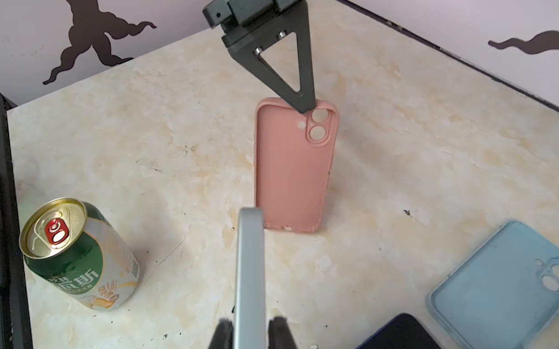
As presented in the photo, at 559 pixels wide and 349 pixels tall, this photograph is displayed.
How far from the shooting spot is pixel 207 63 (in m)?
0.576

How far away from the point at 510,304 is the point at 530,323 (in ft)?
0.060

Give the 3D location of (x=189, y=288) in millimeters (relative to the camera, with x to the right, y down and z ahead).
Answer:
(-99, 114, 324)

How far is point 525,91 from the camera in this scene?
0.528 metres

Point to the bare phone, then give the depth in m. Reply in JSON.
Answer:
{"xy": [250, 262], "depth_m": 0.084}

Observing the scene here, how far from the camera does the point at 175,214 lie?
0.379 metres

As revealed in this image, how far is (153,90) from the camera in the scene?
52.9cm

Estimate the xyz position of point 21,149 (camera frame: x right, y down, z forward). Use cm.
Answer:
(-41.6, -3.7, 45.1)

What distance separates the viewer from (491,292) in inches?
12.66

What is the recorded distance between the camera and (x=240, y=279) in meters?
0.080

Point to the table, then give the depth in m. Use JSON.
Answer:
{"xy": [186, 130], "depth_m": 0.468}

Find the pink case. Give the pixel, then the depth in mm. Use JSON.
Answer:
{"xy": [293, 173], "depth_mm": 309}

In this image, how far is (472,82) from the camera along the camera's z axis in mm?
515

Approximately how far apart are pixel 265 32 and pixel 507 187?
0.352 m

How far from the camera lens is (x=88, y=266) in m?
0.246

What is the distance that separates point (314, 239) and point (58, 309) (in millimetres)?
289

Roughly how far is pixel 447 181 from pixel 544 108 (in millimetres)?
214

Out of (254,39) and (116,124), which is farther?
(116,124)

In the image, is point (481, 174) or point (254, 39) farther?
point (481, 174)
